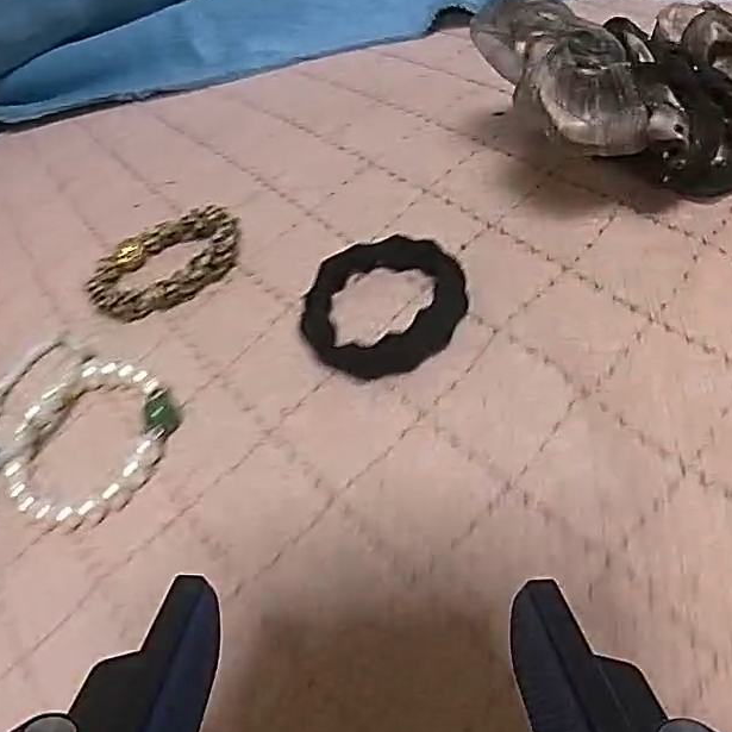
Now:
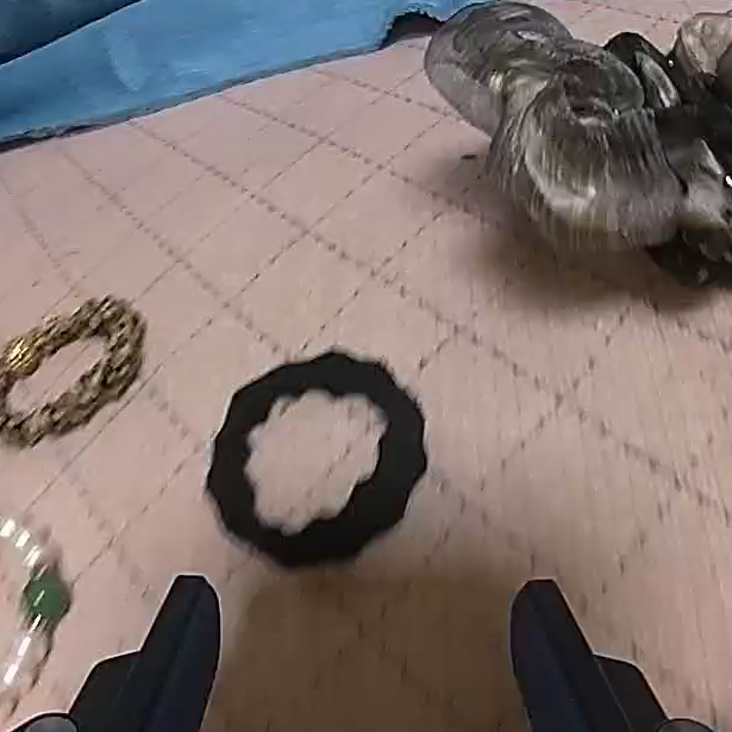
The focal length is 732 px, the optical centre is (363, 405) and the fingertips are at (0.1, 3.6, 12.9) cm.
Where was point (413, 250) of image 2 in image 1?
[455, 175]
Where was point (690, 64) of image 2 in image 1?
[663, 38]
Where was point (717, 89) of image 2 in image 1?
[678, 51]
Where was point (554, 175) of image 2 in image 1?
[560, 104]
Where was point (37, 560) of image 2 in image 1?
[154, 387]
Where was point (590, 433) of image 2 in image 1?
[588, 288]
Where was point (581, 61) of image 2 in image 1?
[582, 31]
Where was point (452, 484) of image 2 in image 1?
[487, 319]
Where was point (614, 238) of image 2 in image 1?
[602, 148]
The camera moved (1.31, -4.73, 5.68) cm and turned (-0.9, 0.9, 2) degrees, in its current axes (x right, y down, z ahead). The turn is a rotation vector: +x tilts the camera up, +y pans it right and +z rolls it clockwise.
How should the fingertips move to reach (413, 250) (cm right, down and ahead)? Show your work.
In image 1: (455, 175)
Lens distortion: too large to triangulate
Depth ≈ 20.6 cm
Right of the camera = (x - centre x) · depth / focal length = (413 - 363) · 20.6 / 732 = 1.4 cm
Down from the camera = (y - centre y) · depth / focal length = (250 - 405) · 20.6 / 732 = -4.4 cm
From the fingertips = (right, down, depth) - fingertips = (1.4, -4.4, 20.6) - (0.1, 3.6, 12.9) = (1.3, -8.0, 7.7) cm
Would closing now pinch that exact spot? no
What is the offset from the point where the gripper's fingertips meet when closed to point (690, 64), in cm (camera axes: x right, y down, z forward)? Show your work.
In image 1: (663, 38)
Lens distortion: too large to triangulate
Depth ≈ 14.7 cm
Right of the camera ≈ 7.8 cm
Down from the camera ≈ -8.1 cm
From the fingertips = (right, down, depth) - fingertips = (7.8, -8.1, 14.7) - (0.1, 3.6, 12.9) = (7.7, -11.7, 1.8) cm
Would closing now pinch that exact spot? no
